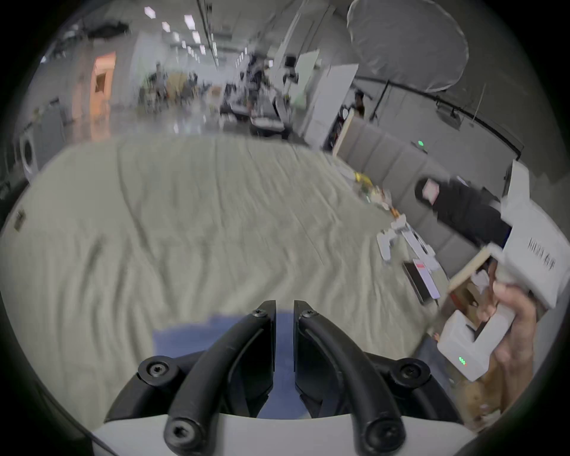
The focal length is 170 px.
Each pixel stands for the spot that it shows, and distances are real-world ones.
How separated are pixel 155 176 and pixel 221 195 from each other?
169mm

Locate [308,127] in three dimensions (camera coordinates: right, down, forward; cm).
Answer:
(44.5, -195.9, 288.4)

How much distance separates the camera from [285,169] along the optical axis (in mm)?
514

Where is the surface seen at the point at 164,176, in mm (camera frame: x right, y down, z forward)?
(-265, -116, 301)

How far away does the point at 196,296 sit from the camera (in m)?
0.174

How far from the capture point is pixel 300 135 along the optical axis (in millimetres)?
3189

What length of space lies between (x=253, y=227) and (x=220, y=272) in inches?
4.09

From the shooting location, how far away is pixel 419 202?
622 millimetres

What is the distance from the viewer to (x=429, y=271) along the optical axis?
1.270ft

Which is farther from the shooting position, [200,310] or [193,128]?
[193,128]

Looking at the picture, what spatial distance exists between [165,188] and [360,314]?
0.423 m

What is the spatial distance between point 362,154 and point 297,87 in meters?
3.157

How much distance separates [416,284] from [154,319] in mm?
511

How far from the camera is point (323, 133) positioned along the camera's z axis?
2.432m

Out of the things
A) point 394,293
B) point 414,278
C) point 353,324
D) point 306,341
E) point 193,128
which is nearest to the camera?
point 306,341

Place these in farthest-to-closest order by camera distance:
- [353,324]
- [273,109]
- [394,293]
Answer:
[273,109] > [394,293] > [353,324]

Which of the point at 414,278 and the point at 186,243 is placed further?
the point at 414,278

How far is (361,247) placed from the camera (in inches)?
14.19

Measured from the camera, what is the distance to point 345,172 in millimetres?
718

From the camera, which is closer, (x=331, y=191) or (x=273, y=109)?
(x=331, y=191)

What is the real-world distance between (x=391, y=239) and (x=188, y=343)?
510mm

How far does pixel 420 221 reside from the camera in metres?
0.626

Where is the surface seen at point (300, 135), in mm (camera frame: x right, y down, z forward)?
(314, -1964, 3189)
